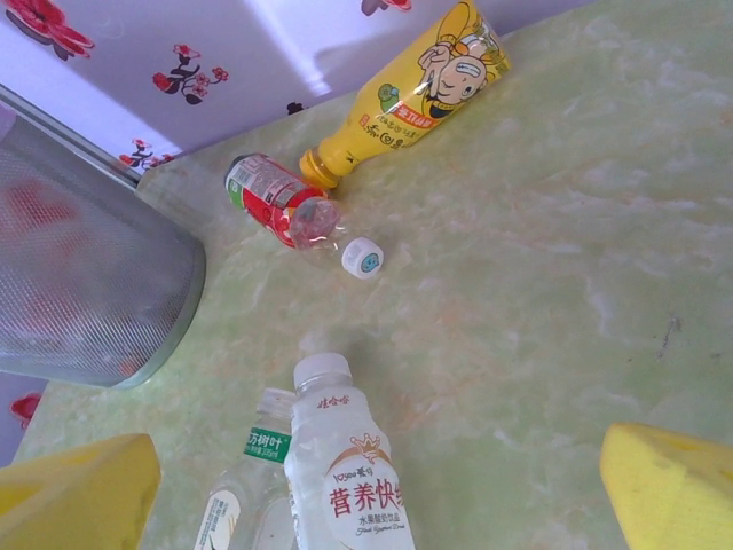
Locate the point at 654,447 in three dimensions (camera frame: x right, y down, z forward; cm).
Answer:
(4.9, 3.0, 7.6)

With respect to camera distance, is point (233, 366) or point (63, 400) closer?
point (233, 366)

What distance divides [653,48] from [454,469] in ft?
1.090

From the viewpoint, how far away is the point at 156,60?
0.557 m

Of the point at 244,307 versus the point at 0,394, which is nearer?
the point at 244,307

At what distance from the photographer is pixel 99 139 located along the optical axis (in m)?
0.732

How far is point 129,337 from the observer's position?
45.7 cm

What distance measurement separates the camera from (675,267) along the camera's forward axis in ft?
0.844

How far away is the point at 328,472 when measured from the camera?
248 mm

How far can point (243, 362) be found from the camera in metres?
0.423

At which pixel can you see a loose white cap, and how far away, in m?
[364, 258], 0.350 m

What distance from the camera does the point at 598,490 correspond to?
0.761 feet

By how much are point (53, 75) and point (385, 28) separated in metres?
0.481

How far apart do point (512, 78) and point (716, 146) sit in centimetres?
17.5

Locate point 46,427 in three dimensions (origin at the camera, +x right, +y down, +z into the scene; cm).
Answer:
(-42.3, 19.9, 57.7)

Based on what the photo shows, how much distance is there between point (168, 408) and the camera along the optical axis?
0.455 metres

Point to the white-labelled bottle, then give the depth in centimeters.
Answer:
(345, 470), 24.7 centimeters

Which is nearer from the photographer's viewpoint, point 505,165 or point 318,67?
point 505,165

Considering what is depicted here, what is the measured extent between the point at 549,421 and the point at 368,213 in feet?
0.783
